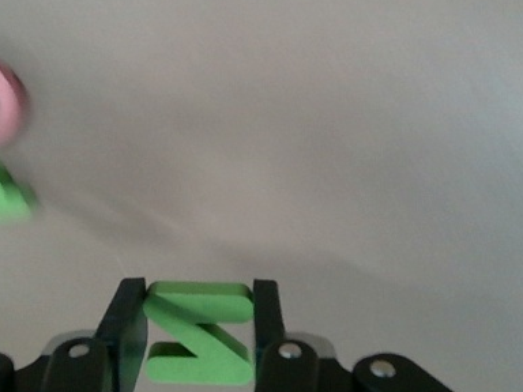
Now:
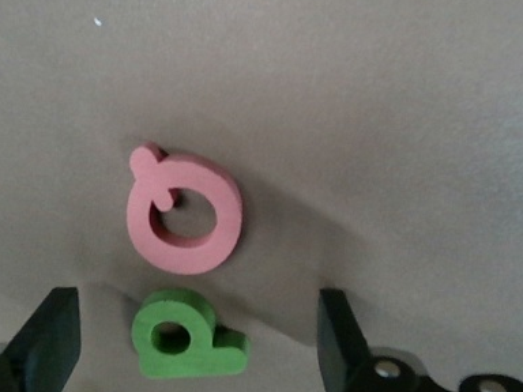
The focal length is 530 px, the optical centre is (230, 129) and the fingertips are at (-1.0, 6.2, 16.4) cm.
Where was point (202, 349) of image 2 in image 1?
out of view
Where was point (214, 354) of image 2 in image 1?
[7, 206]
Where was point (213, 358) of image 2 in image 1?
[4, 207]
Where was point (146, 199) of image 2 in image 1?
out of view
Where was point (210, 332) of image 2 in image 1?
[3, 190]
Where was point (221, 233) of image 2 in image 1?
[4, 117]
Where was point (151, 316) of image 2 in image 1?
out of view
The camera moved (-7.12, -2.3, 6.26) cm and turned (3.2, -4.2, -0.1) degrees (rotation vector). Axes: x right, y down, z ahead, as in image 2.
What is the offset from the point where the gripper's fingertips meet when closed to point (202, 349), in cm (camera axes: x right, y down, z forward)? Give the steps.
In image 1: out of view, so can't triangulate
Depth ~ 15.2 cm
Right of the camera = (x - centre x) * depth / focal length = (202 - 230) * 15.2 / 530 = -0.8 cm
Down from the camera = (y - centre y) * depth / focal length = (349 - 129) * 15.2 / 530 = 6.3 cm
From the fingertips = (right, down, depth) - fingertips = (-0.8, 6.3, 15.2) - (-1.0, 6.2, 16.4) = (0.2, 0.1, -1.2) cm
Would closing now pinch that exact spot? yes
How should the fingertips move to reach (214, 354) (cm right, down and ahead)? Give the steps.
In image 1: (7, 206)
Lens distortion: small
With the camera's turn undone = (7, 206) rotated by (-3.2, 4.2, 0.1) degrees = (49, 234)
Parallax in x = 49 - 214 = -165 px
Pixels from centre = 49 - 230 = -181 px
Depth = (focal length * move right - pixels from centre * move ahead) / parallax = (530 * (-7.12) - (-181) * 6.26) / (-165) = (-3773.6 - (-1133.06)) / (-165) = -2640.54 / (-165) = 16.0 cm
Right of the camera = (x - centre x) * depth / focal length = (214 - 230) * 16.0 / 530 = -0.5 cm
Down from the camera = (y - centre y) * depth / focal length = (354 - 129) * 16.0 / 530 = 6.8 cm
From the fingertips = (right, down, depth) - fingertips = (-0.5, 6.8, 16.0) - (-1.0, 6.2, 16.4) = (0.5, 0.6, -0.4) cm
Would closing now pinch that exact spot? yes
